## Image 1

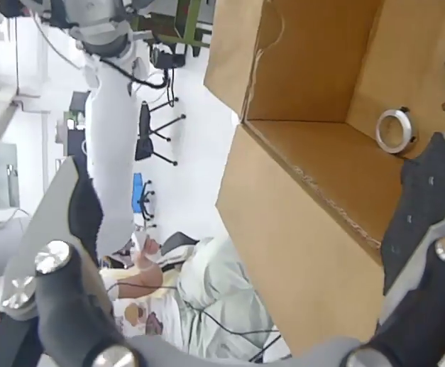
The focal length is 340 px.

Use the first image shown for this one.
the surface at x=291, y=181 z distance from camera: 29.9 centimetres
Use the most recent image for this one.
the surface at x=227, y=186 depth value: 43.4 centimetres
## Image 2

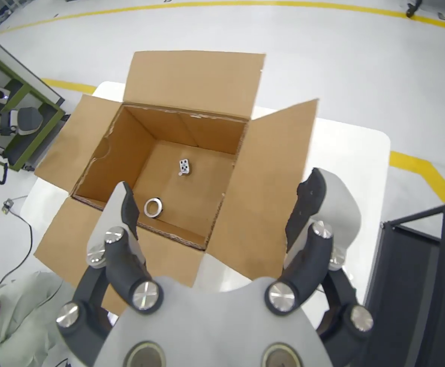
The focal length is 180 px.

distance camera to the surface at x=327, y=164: 42.2 centimetres
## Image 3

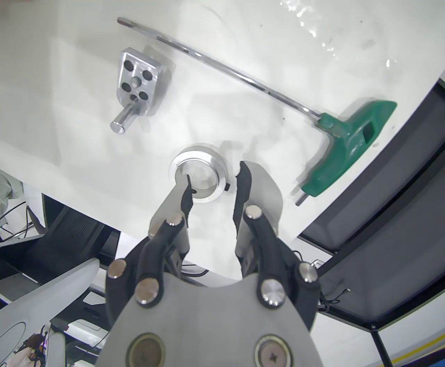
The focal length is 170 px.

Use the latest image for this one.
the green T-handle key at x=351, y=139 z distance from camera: 10.1 centimetres
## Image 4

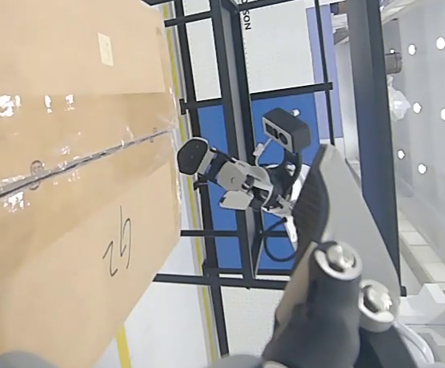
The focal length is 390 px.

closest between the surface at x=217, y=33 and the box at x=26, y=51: the box at x=26, y=51
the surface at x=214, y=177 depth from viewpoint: 59.7 centimetres
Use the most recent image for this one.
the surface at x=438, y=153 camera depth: 548.0 centimetres
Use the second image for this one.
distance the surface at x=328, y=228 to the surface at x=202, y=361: 6.6 centimetres
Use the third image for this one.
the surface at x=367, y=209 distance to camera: 68.2 centimetres
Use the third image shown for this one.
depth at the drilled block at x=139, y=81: 10.8 centimetres
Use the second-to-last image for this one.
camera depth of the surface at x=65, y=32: 11.4 centimetres
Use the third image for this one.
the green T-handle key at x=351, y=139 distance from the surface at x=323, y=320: 67.6 centimetres
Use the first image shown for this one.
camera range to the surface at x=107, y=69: 47.7 centimetres
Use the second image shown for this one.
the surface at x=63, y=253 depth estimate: 29.6 centimetres
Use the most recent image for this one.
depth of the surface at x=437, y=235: 547.0 centimetres
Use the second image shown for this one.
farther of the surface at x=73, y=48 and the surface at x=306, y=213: the surface at x=73, y=48
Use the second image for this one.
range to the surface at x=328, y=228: 7.9 centimetres
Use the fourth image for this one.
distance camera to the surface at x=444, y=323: 470.2 centimetres
